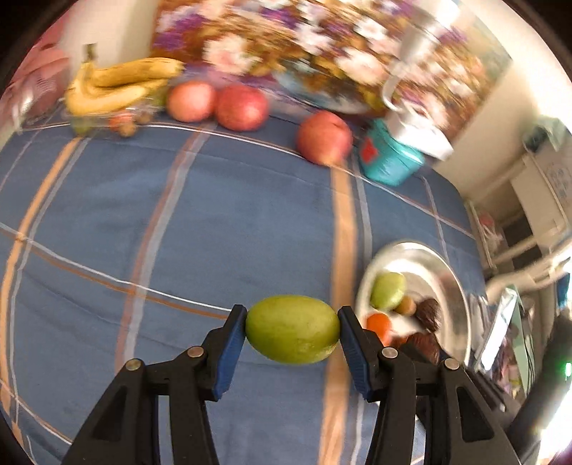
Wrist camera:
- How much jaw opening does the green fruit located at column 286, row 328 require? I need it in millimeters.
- approx. 45 mm
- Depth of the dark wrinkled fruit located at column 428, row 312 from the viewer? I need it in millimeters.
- approx. 233 mm
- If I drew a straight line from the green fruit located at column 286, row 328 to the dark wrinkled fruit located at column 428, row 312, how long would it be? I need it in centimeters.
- approx. 23.0 cm
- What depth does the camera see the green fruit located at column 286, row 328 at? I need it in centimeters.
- approx. 9.4 cm
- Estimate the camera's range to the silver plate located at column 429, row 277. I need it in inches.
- approx. 10.9 in
